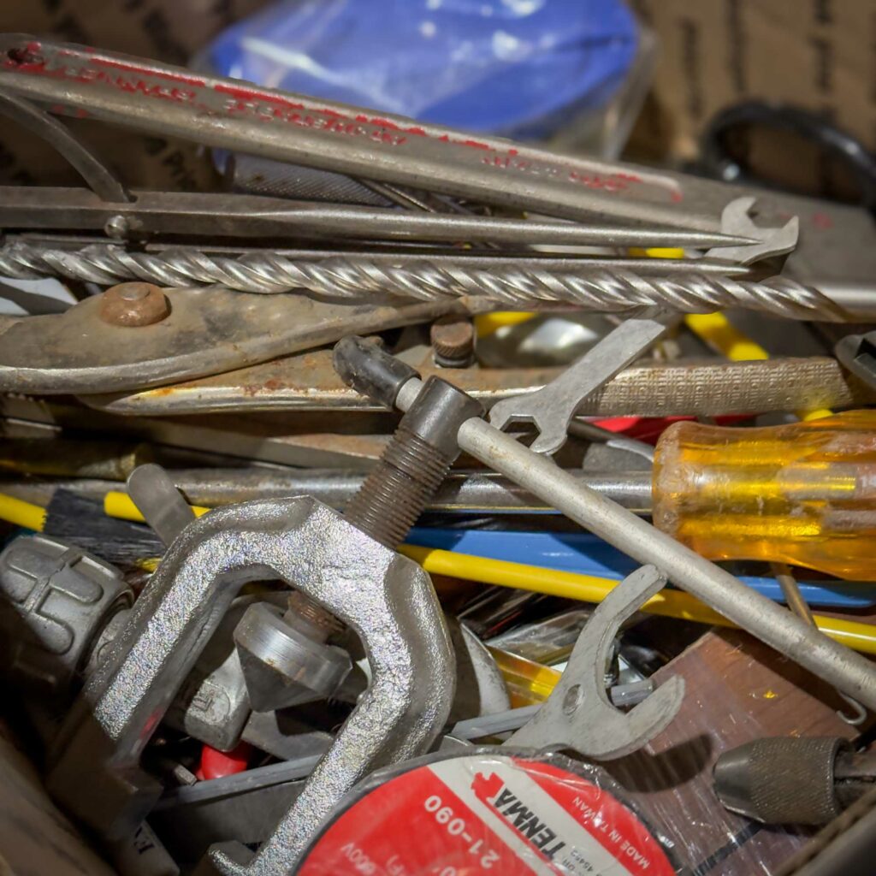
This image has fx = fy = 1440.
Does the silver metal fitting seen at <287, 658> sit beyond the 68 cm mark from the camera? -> No
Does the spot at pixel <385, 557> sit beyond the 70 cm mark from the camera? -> No
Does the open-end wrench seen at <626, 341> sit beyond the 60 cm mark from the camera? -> No
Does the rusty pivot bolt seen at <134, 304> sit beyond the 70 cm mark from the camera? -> No
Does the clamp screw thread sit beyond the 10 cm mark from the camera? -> Yes
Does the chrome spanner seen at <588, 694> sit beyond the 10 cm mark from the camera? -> Yes
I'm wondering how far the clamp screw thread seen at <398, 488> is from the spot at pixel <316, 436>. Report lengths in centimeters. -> 4.9
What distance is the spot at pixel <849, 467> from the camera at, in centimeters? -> 31.2
